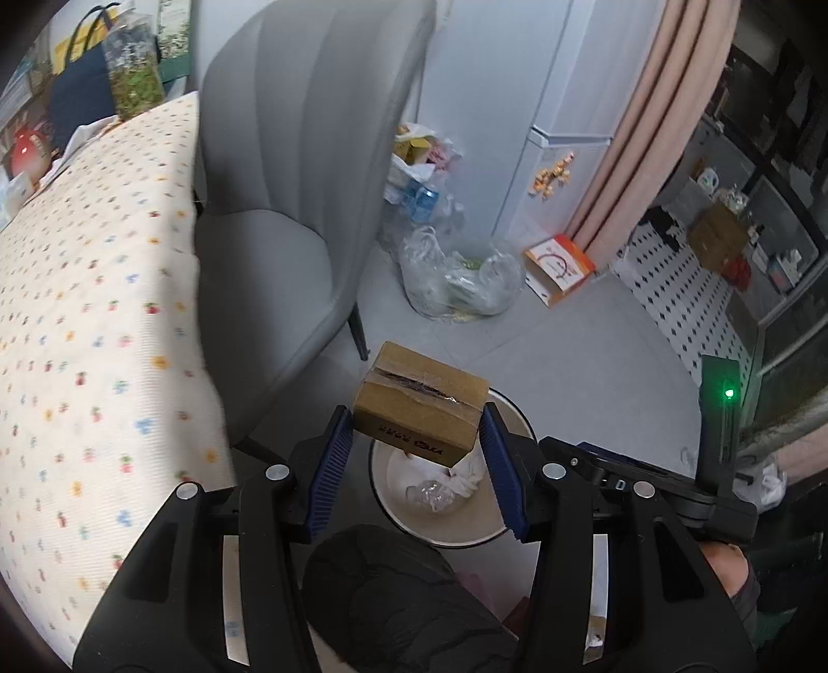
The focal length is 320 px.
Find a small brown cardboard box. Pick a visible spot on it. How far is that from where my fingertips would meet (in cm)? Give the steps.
Where the fingertips would meet: pixel (413, 414), depth ≈ 13.1 cm
Small brown cardboard box: pixel (415, 403), depth ≈ 11.0 cm
Forward = object depth - fingertip depth = 11.0 - 13.1 = -2.1 cm
Right of the fingertips ≈ 0.1 cm
Down from the fingertips ≈ -1.0 cm
Straight-line distance = √(forward² + right² + down²) = √((-2.1)² + 0.1² + (-1.0)²) = 2.3 cm
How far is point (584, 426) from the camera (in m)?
0.882
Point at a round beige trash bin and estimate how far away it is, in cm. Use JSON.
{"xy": [472, 524], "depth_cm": 43.4}
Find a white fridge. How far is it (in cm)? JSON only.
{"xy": [527, 83], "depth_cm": 56.7}
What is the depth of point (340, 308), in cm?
49.0
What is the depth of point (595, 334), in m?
1.070
